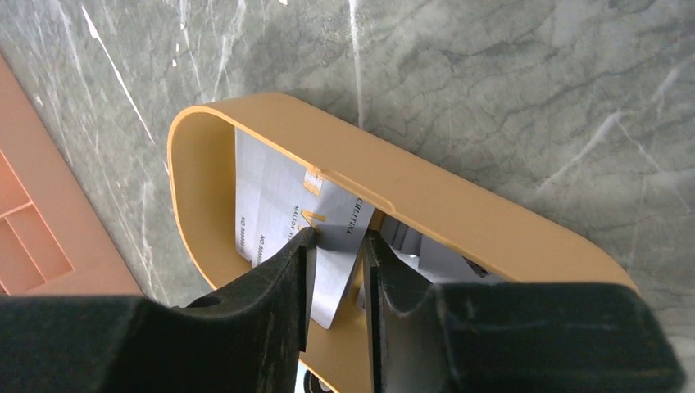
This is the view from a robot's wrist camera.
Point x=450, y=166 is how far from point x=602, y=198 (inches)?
It comes to 1.9 in.
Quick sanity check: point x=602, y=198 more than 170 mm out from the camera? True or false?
False
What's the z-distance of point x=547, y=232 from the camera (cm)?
It's roughly 10.5 cm from the lens.
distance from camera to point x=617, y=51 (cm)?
Somewhere near 9.1 cm.
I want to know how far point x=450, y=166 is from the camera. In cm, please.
Depth: 13.0 cm.
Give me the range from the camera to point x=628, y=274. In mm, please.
It's roughly 107 mm from the lens.
